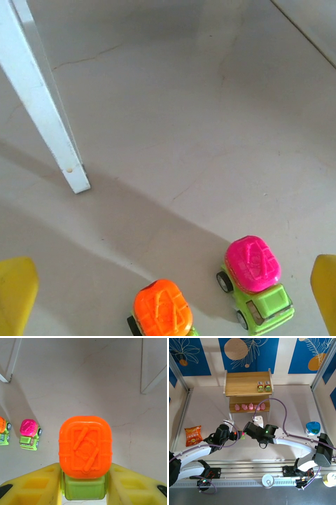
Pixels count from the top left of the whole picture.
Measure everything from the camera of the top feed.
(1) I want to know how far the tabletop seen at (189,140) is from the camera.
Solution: 227 millimetres
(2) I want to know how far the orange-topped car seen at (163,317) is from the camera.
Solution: 133 millimetres
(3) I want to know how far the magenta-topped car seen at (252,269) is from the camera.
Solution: 148 millimetres
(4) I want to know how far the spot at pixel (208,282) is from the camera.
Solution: 176 millimetres
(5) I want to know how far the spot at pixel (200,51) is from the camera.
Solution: 280 millimetres
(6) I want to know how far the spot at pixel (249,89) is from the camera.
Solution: 260 millimetres
